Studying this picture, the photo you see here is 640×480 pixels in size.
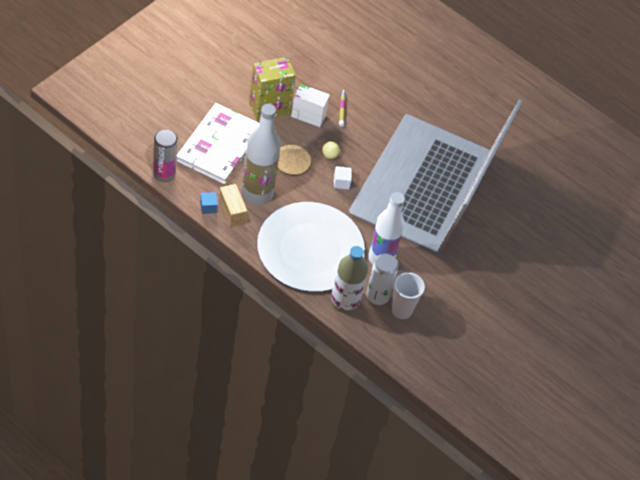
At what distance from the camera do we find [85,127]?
3.532m

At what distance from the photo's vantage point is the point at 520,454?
3.169m

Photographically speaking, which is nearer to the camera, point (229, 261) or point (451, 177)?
point (451, 177)

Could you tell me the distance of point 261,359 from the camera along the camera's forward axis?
2802 mm

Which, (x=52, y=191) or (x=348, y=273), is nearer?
(x=52, y=191)

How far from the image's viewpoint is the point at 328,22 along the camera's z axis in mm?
3812

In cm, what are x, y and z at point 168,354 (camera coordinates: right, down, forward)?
(-31.1, 23.5, 308.1)

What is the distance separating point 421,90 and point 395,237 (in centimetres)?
55.9

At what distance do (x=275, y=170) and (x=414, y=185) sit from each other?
0.356m

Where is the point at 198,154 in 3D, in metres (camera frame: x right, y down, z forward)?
(-0.283, -0.199, 3.500)

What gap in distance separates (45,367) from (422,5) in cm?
132.9

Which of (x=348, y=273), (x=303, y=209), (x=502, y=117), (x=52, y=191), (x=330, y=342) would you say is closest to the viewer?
(x=52, y=191)

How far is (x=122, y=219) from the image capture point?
284.1 cm

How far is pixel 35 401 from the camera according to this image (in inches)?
151.02

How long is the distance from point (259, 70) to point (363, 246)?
48.5 cm

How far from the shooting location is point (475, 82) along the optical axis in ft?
12.314

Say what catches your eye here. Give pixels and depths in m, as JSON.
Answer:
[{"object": "bottle", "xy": [388, 229], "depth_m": 3.281}, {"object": "block", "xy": [233, 205], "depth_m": 3.387}]

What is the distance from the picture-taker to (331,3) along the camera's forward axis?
385.1cm
